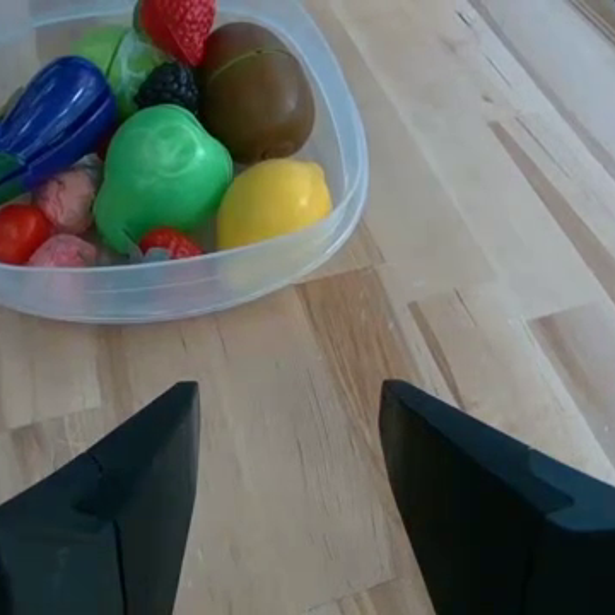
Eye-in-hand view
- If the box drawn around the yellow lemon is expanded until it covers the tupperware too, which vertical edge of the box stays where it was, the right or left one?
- right
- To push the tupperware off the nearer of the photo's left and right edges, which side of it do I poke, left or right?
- right
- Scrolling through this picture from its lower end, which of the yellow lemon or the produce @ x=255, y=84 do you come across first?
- the yellow lemon
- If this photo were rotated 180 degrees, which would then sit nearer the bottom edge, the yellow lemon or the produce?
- the produce
